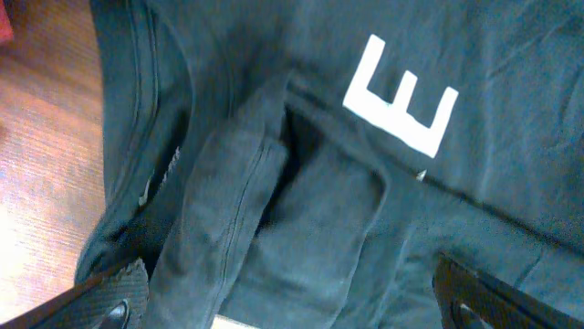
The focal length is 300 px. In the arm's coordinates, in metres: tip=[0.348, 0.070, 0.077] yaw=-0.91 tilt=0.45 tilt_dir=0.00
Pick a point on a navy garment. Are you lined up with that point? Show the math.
Navy garment: pixel (230, 71)
Where the gripper would land: (258, 218)
Offset right in the image ~ -0.011 m
Offset up in the image ~ 0.078 m
Image right, in the arm's axes = (cos(yaw), sin(yaw)) = (cos(-0.91), sin(-0.91)) = (0.614, -0.790)
Image up, in the arm's axes = (-sin(yaw), cos(yaw)) = (0.790, 0.614)
Move = offset right * image right + offset up * image up = -0.011 * (0.614, -0.790) + 0.078 * (0.790, 0.614) = (0.055, 0.057) m
New position = tip + move = (0.348, 0.070) + (0.055, 0.057) = (0.403, 0.127) m
Distance to move = sqrt(0.055**2 + 0.057**2) = 0.079 m
Lined up (within 0.02 m)? 0.079 >= 0.02, so no
